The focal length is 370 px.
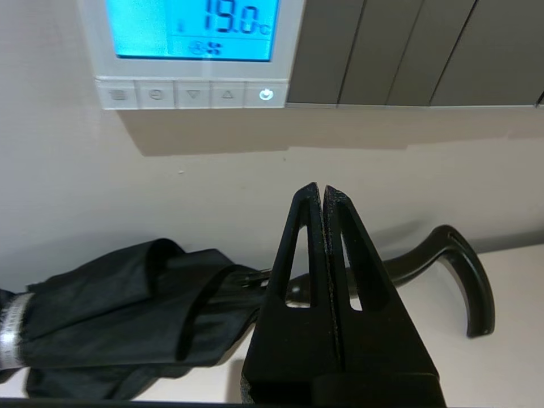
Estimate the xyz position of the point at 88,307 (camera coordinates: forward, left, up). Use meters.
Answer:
(0.217, 0.106, -0.060)

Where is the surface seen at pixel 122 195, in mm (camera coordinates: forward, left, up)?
(232, 92, 5)

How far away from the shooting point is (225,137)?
0.216m

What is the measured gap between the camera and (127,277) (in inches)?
8.75

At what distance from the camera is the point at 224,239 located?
0.949 feet

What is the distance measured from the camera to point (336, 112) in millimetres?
219

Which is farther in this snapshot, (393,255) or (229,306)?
(393,255)

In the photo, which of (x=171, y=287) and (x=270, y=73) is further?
(x=171, y=287)

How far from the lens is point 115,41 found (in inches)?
5.81

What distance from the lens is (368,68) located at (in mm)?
183

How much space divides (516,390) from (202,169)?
297mm

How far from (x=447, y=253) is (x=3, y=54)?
0.328 m

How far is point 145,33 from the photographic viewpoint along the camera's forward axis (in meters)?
0.148

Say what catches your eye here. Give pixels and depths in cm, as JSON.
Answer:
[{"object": "panel", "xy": [191, 33], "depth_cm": 15.1}]

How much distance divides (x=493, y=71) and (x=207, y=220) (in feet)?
0.667

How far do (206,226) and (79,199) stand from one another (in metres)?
0.084

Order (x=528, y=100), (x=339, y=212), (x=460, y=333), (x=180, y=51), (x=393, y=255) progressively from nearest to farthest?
(x=339, y=212)
(x=180, y=51)
(x=528, y=100)
(x=460, y=333)
(x=393, y=255)

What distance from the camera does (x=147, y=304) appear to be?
0.725 feet
